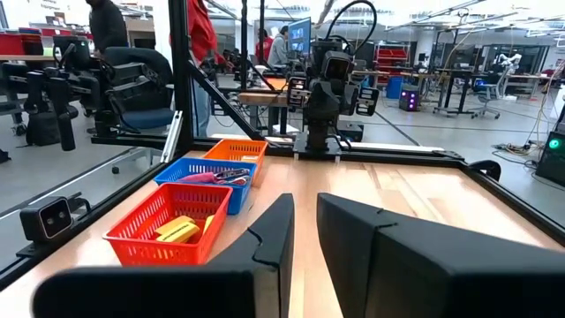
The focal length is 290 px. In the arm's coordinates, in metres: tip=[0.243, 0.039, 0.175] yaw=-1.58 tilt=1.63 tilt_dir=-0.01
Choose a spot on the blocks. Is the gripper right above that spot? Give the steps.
Blocks: pixel (177, 231)
Going straight down, the gripper lands: below the picture
Gap right in the picture ~ -0.143 m
Gap up in the picture ~ 0.235 m
Picture right, in the arm's axes = (cos(yaw), sin(yaw)) = (cos(-1.58), sin(-1.58)) = (-0.009, -1.000)
Picture up, in the arm's axes = (-sin(yaw), cos(yaw)) = (1.000, -0.009)
Move = gap right * picture right + gap up * picture up = -0.143 * (-0.009, -1.000) + 0.235 * (1.000, -0.009) = (0.236, 0.141) m
Target = tip + move = (0.243, 0.039) + (0.236, 0.141) = (0.479, 0.180) m
Length of the move = sqrt(0.236**2 + 0.141**2) = 0.275 m
Lined up (within 0.02 m)? 0.275 >= 0.02, so no
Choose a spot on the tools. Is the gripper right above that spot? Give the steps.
Tools: pixel (207, 177)
Going straight down, the gripper lands: below the picture
Gap right in the picture ~ -0.131 m
Gap up in the picture ~ 0.362 m
Picture right, in the arm's axes = (cos(yaw), sin(yaw)) = (cos(-1.58), sin(-1.58)) = (-0.009, -1.000)
Picture up, in the arm's axes = (-sin(yaw), cos(yaw)) = (1.000, -0.009)
Move = gap right * picture right + gap up * picture up = -0.131 * (-0.009, -1.000) + 0.362 * (1.000, -0.009) = (0.363, 0.128) m
Target = tip + move = (0.243, 0.039) + (0.363, 0.128) = (0.606, 0.167) m
Length of the move = sqrt(0.363**2 + 0.128**2) = 0.385 m
Lined up (within 0.02 m)? 0.385 >= 0.02, so no
